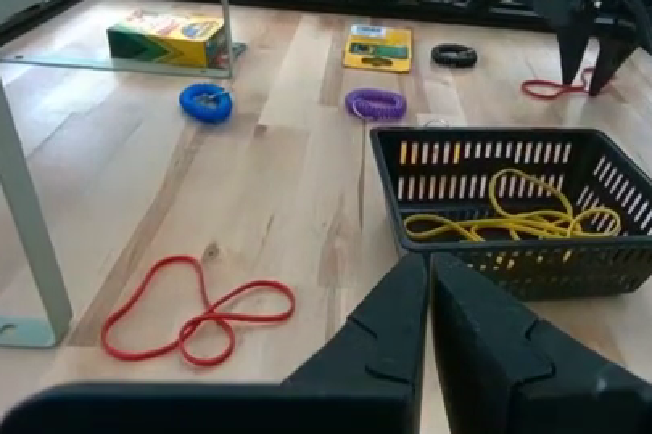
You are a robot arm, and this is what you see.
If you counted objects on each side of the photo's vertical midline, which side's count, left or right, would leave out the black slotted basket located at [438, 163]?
left
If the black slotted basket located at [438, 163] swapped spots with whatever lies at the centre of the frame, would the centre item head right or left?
right
